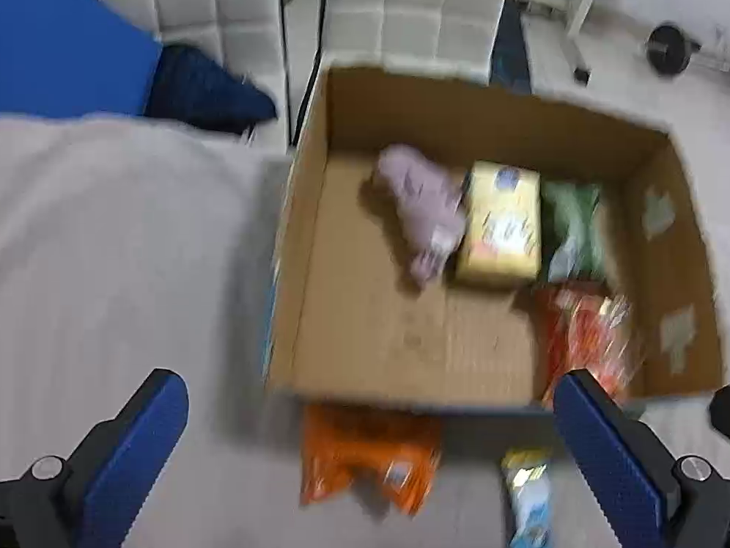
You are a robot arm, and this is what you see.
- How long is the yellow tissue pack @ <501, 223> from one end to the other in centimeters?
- It's 10.8 centimeters long.
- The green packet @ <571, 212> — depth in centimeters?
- 37.0 centimeters, roughly.
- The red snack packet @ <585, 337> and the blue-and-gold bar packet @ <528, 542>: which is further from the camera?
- The red snack packet.
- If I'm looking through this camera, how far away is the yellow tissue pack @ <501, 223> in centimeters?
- Depth: 36.3 centimeters.
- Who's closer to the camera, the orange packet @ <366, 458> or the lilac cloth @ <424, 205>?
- Pretty sure it's the orange packet.
